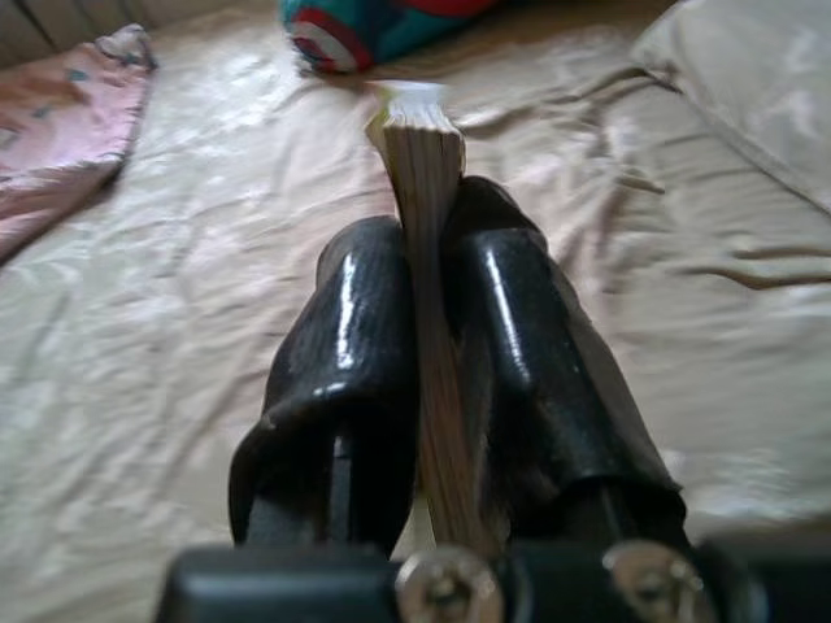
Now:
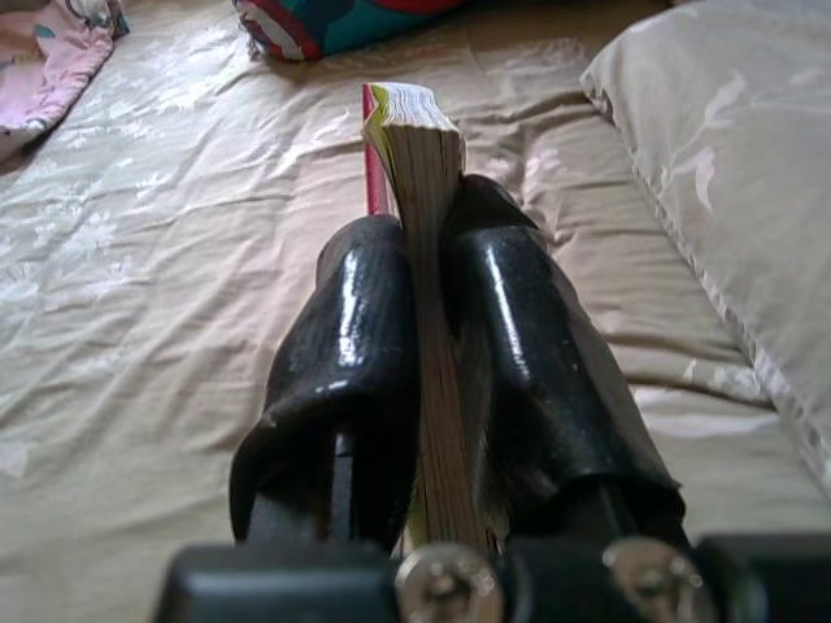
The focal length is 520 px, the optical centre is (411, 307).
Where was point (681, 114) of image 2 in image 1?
[760, 67]
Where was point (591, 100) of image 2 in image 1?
[649, 72]
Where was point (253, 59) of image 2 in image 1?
[303, 75]
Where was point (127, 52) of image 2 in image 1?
[166, 85]
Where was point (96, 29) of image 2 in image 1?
[130, 66]
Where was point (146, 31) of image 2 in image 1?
[175, 65]
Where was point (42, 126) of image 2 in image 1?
[118, 158]
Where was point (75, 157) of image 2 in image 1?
[162, 182]
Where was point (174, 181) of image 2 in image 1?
[274, 189]
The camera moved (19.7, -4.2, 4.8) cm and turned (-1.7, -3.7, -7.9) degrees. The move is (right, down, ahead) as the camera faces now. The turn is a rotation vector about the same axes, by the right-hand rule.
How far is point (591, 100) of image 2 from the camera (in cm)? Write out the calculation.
Same point in image 1: (649, 72)
Lens distortion: small
Corrected for the turn = (649, 72) rotated by (1.7, 3.7, 7.9) degrees = (727, 84)
Parallax in x = 727 - 591 = 136 px
Pixels from centre = 727 - 411 = 316 px
Depth = (focal length * move right - pixels from centre * move ahead) / parallax = (520 * 19.7 - 316 * 4.8) / 136 = (10244 - 1516.8) / 136 = 8727.2 / 136 = 64.2 cm
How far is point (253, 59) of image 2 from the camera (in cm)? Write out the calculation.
Same point in image 1: (303, 75)
Lens distortion: small
Corrected for the turn = (303, 75) rotated by (1.7, 3.7, 7.9) degrees = (370, 48)
Parallax in x = 370 - 253 = 117 px
Pixels from centre = 370 - 411 = -41 px
Depth = (focal length * move right - pixels from centre * move ahead) / parallax = (520 * 19.7 - (-41) * 4.8) / 117 = (10244 - (-196.8)) / 117 = 10440.8 / 117 = 89.2 cm
